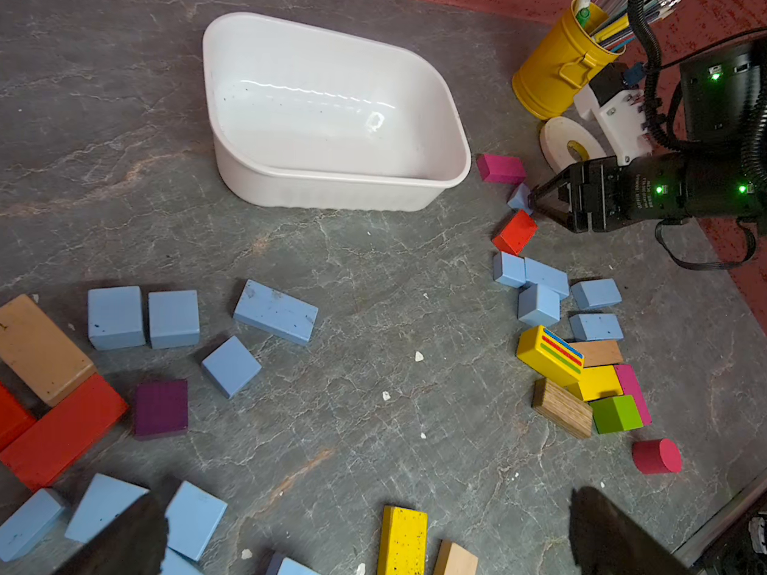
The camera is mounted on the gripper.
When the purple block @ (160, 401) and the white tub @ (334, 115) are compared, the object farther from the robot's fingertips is the white tub.
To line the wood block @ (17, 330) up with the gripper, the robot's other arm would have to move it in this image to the right.
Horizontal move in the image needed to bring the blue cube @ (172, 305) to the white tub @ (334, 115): right.
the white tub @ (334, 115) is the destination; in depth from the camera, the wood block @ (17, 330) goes farther
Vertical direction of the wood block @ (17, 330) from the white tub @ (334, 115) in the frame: down
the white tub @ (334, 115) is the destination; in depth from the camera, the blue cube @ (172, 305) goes farther
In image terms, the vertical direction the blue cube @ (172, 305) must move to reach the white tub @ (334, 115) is up.
